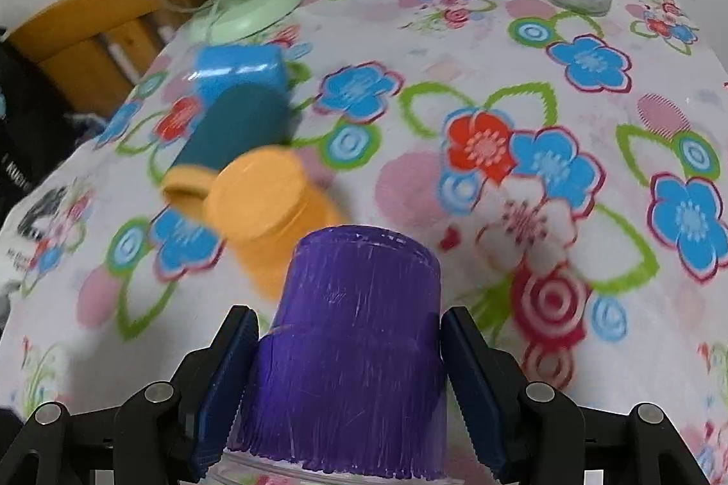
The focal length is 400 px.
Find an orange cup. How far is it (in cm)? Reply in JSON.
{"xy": [263, 202], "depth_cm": 18.1}
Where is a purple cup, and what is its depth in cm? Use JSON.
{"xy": [346, 382], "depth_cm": 8.6}
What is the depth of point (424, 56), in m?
0.338
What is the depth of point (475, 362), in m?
0.084
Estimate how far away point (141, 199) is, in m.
0.326
